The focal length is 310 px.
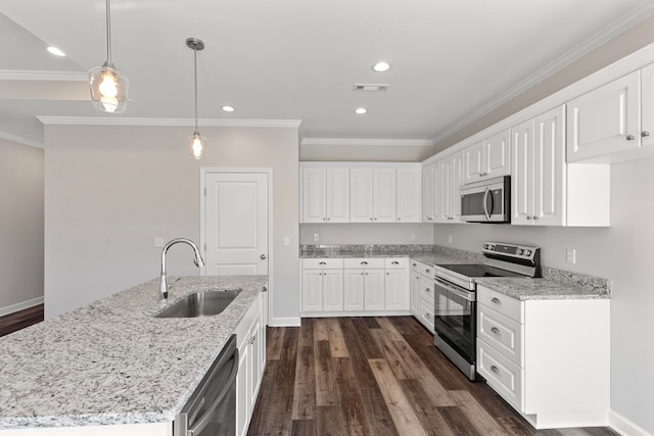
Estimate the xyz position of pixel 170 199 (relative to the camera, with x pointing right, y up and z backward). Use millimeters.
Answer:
(-2088, 245, -4141)

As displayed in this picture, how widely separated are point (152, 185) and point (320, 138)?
8.36 feet

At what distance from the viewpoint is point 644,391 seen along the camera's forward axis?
1928 millimetres

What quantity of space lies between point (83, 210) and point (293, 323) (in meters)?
3.14

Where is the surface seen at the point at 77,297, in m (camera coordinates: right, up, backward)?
(-3.26, -1.04, -4.06)

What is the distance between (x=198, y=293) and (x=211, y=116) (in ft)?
8.43

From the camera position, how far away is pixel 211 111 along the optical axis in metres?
3.81

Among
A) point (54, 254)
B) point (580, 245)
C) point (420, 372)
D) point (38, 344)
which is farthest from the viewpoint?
point (54, 254)

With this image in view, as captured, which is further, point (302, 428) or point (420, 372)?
point (420, 372)

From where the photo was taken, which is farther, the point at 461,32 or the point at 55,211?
the point at 55,211

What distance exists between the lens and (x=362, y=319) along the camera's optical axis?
176 inches

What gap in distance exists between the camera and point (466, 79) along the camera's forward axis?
2914mm

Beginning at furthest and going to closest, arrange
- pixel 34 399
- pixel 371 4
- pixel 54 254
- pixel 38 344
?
pixel 54 254
pixel 371 4
pixel 38 344
pixel 34 399

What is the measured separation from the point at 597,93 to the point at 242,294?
8.60 ft

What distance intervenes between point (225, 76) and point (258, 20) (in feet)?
3.05

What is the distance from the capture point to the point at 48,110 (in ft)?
12.3

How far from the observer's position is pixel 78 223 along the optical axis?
4.07 m

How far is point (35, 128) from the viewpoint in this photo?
4559mm

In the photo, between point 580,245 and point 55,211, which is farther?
point 55,211

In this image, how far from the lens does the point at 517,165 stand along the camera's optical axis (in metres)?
2.64

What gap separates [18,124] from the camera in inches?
172

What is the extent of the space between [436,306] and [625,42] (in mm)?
2702

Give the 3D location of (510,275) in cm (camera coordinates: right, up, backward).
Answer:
(171, -53, -290)
